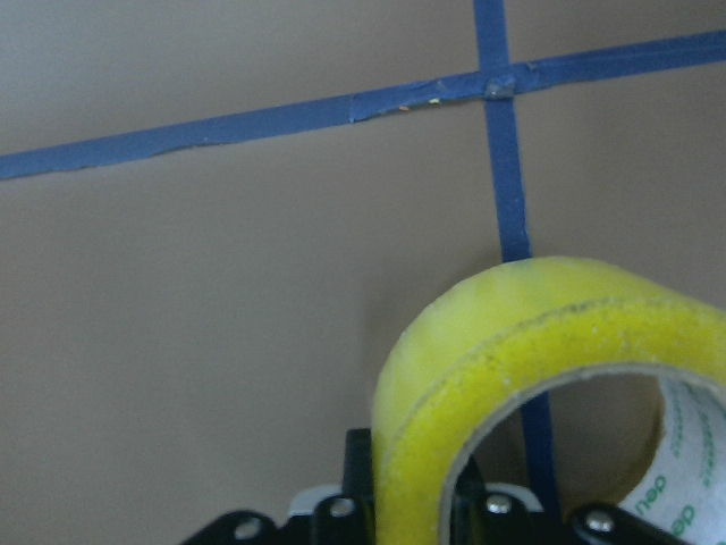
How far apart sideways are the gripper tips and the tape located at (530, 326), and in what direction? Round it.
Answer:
right by 1 inch
